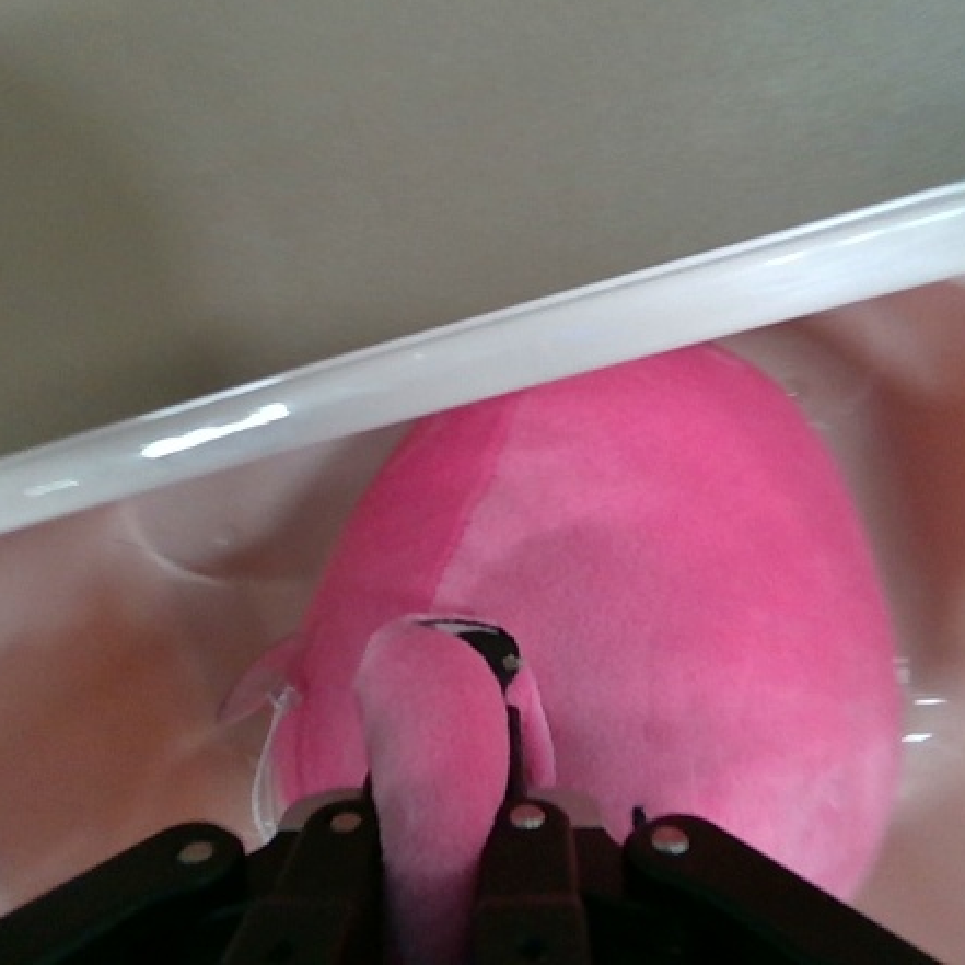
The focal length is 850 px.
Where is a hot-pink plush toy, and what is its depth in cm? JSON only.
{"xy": [683, 615], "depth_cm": 17.5}
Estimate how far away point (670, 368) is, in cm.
19.9
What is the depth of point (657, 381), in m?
0.195
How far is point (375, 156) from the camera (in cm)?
26.5
